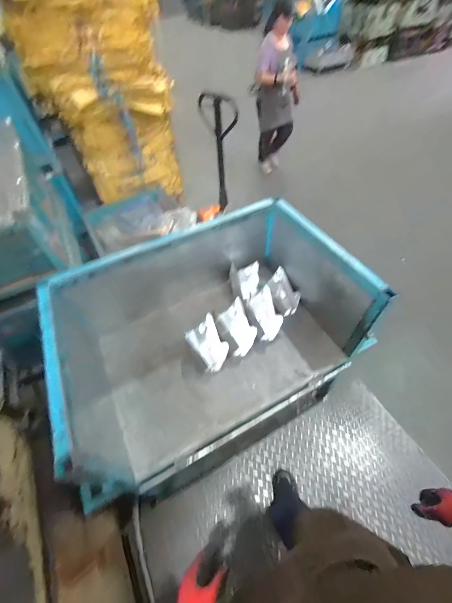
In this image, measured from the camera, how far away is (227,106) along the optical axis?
5.955 ft

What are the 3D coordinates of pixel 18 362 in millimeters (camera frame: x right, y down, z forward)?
(-1214, 354, 1557)

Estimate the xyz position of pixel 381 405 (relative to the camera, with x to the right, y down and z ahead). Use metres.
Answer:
(0.742, 0.499, 1.273)

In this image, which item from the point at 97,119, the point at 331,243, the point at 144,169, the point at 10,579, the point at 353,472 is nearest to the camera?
the point at 10,579

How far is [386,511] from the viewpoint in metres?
1.05

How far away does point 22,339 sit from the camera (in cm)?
159.0

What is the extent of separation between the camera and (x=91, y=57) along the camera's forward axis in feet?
5.96

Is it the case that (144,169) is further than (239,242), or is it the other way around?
(144,169)

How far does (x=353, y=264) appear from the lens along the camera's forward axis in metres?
0.87

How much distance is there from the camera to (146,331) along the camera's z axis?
1145 mm

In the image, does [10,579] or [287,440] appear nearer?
[10,579]

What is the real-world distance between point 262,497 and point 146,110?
2726 mm

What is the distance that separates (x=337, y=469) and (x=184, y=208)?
209.6cm

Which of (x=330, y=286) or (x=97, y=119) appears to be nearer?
(x=330, y=286)

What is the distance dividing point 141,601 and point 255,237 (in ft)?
4.64

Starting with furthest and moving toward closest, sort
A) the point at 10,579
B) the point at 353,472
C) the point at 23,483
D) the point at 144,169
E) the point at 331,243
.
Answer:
the point at 144,169 > the point at 353,472 > the point at 331,243 > the point at 23,483 > the point at 10,579

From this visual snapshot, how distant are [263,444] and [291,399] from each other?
34.3 cm

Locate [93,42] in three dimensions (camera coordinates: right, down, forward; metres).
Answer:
(-0.881, -1.719, 1.764)

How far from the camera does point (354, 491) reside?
3.612ft

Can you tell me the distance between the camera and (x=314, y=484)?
110.8cm

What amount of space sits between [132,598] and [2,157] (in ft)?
7.86

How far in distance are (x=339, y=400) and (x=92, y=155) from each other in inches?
103.30

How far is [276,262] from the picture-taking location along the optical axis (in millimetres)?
1294
